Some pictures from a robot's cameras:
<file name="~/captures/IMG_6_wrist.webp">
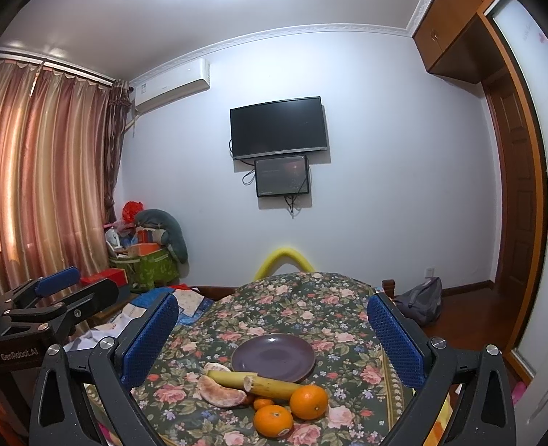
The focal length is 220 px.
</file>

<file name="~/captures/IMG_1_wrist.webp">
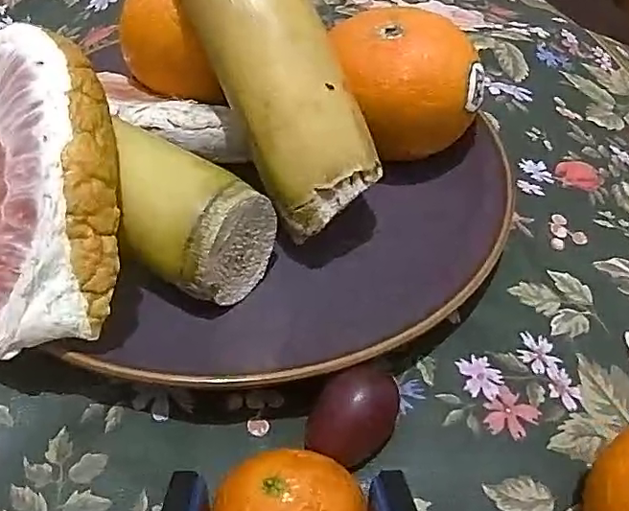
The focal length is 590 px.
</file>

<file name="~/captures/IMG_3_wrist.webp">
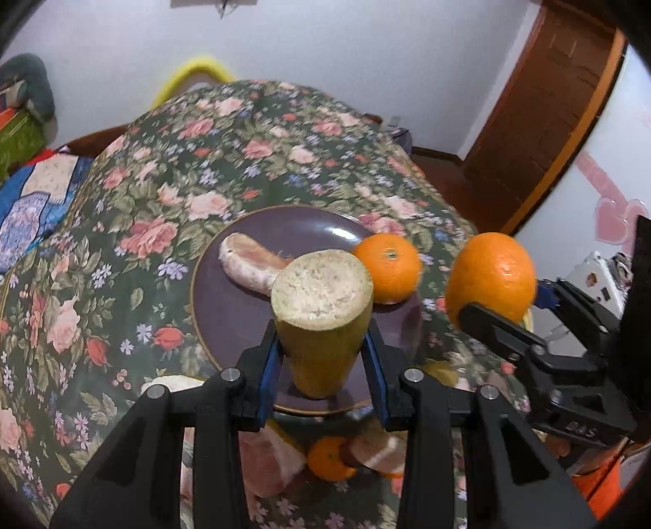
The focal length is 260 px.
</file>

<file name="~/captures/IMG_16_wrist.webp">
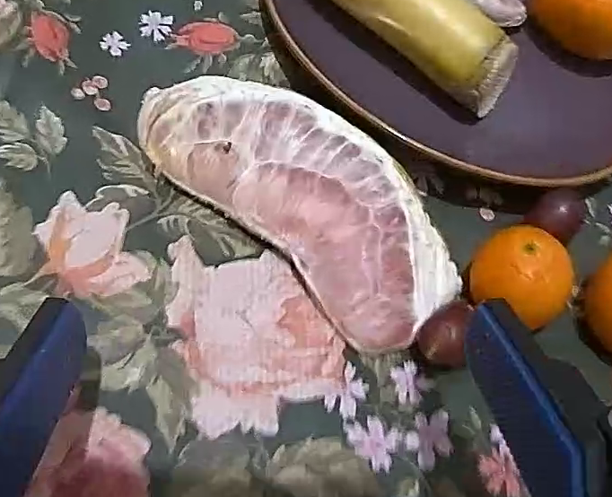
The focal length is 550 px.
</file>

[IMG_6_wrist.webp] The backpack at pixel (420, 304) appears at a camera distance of 1237 millimetres.
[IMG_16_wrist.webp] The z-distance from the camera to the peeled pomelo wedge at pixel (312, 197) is 164 millimetres.
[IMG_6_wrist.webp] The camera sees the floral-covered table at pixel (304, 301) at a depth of 769 millimetres.
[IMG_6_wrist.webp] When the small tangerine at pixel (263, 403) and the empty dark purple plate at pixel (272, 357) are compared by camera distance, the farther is the empty dark purple plate.
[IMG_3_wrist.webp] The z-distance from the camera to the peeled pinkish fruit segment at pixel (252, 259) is 197 millimetres.
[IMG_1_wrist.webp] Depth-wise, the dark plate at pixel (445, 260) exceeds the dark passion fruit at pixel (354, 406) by 43 millimetres.
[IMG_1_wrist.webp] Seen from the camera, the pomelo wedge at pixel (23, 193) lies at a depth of 132 millimetres.
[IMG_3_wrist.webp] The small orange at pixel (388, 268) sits 197 millimetres from the camera.
